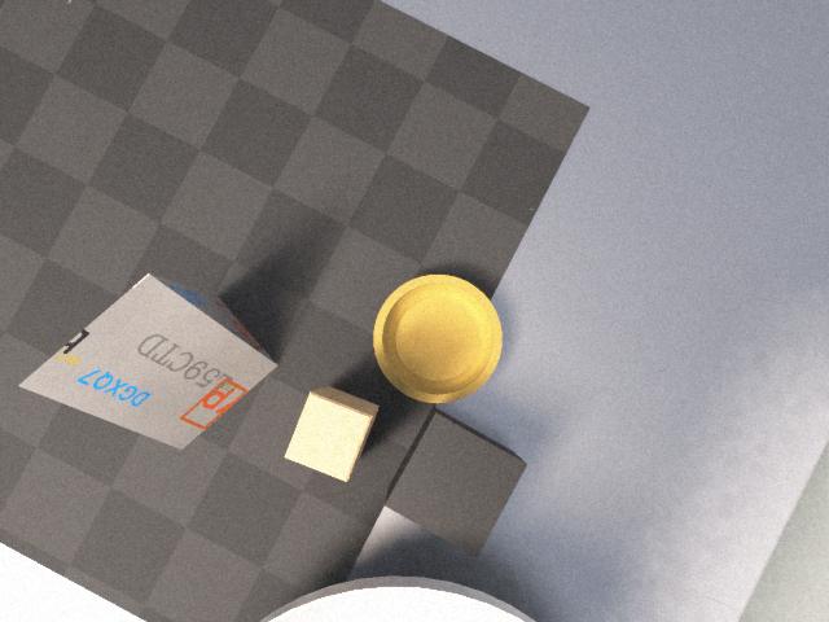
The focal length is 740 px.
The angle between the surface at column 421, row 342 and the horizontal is 0 deg.
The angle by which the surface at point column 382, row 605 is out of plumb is 51 deg.
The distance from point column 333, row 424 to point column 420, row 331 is 69 millimeters.
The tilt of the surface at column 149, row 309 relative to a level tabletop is 64 deg.
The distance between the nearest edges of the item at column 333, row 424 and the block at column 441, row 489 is 16 millimeters.
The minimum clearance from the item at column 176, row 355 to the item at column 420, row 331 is 43 millimeters.
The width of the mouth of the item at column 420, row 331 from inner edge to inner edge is 45 millimeters.
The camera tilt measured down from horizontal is 86 deg.
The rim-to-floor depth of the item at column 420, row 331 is 9 millimeters.
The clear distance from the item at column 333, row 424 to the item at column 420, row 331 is 11 millimeters.
